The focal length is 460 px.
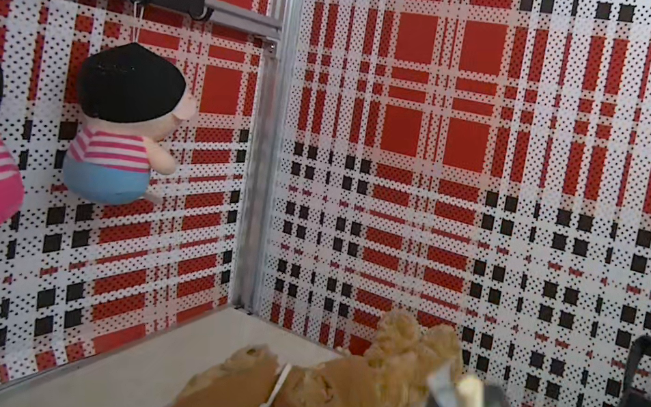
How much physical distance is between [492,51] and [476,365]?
454mm

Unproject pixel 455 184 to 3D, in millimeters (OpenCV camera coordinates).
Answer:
(203, -27, 694)

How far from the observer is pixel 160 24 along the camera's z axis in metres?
0.696

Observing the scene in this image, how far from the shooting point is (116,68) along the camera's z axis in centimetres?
59.4

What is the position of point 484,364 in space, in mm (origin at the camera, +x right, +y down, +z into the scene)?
(246, 233, 698)

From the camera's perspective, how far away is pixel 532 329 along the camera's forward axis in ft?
2.120

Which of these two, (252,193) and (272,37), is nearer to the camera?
(272,37)

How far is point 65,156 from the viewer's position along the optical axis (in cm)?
67.4

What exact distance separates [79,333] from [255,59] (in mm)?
439

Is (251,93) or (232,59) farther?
(251,93)

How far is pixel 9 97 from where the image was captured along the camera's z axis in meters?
0.610

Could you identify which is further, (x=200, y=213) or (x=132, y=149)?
(x=200, y=213)

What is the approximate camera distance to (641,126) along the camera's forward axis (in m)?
0.521

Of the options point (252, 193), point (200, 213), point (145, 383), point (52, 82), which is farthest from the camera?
point (252, 193)

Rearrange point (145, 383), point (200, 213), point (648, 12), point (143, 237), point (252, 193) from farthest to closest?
point (252, 193)
point (200, 213)
point (143, 237)
point (145, 383)
point (648, 12)

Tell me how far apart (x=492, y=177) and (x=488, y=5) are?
24.3 centimetres

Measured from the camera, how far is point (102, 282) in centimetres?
76.1

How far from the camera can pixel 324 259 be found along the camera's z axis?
855 millimetres

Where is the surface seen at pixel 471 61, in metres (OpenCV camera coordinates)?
(0.219, -0.202, 0.654)

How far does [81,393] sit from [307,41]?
21.52 inches

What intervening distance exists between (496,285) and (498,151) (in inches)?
7.52

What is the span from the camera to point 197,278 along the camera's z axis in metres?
0.872

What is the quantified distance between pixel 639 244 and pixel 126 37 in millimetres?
720
